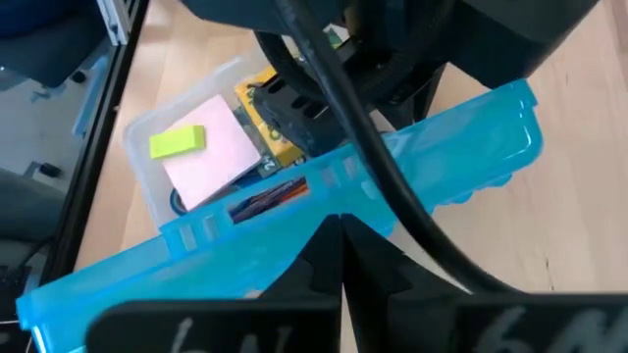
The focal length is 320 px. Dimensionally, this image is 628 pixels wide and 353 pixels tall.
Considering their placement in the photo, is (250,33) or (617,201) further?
(250,33)

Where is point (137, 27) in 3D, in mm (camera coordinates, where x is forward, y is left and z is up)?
(380, 206, 179)

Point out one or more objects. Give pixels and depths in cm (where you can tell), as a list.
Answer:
- blue lid [285, 235]
- crayon box [283, 150]: 24.5 cm
- little yellow block [178, 142]: 27.3 cm

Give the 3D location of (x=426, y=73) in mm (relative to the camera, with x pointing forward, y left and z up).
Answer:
(179, -65, 59)

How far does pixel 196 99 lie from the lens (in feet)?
1.07

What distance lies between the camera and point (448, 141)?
11.8 centimetres

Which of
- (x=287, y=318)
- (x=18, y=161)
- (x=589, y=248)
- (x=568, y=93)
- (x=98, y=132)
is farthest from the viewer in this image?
(x=18, y=161)

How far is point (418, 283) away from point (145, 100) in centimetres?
36.1

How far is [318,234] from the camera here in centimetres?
8.8

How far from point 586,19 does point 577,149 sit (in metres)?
0.12

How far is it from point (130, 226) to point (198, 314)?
0.31 meters

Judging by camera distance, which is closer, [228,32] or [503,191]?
[503,191]

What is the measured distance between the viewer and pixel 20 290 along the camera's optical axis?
0.891 ft

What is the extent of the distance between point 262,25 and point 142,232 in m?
0.27

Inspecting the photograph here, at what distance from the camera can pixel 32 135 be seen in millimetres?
1404

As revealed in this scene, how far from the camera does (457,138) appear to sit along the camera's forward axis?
0.12m

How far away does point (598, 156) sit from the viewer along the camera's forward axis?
0.767 ft

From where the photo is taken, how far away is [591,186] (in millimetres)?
228
